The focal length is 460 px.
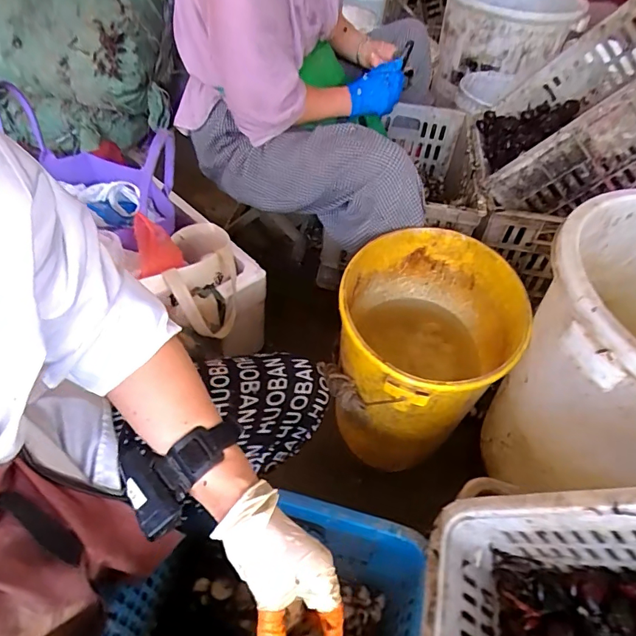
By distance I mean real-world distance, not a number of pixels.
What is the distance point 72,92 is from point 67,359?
149.1 cm

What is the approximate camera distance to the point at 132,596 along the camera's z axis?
1.760 feet

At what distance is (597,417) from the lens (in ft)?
1.870

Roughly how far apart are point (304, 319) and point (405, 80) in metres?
0.629

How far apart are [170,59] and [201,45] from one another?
27.53 inches

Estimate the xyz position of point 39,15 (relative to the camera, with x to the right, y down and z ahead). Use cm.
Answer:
(-87.9, -95.4, 143.8)

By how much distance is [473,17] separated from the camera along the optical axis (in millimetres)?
1345

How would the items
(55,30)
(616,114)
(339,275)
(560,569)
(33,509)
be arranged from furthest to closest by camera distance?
1. (55,30)
2. (339,275)
3. (616,114)
4. (560,569)
5. (33,509)

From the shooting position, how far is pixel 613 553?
435 mm

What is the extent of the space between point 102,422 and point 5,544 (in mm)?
142

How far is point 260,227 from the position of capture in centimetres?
134.5

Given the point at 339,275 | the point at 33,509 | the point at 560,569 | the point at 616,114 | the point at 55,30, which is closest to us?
the point at 33,509

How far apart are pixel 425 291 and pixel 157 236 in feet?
1.698

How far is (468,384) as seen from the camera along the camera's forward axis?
0.611 m

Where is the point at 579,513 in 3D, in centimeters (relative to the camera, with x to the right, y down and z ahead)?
(23.1, 17.3, 40.3)

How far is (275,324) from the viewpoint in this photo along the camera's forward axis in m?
1.327

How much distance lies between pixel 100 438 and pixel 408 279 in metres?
0.632

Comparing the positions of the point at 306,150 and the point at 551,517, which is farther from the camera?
the point at 306,150

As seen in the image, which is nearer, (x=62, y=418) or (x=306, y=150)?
(x=62, y=418)

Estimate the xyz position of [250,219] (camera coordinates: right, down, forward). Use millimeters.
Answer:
(-199, -291, 1346)

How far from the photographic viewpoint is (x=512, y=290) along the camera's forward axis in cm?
75.6

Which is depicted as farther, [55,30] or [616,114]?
[55,30]

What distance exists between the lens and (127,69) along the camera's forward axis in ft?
4.604
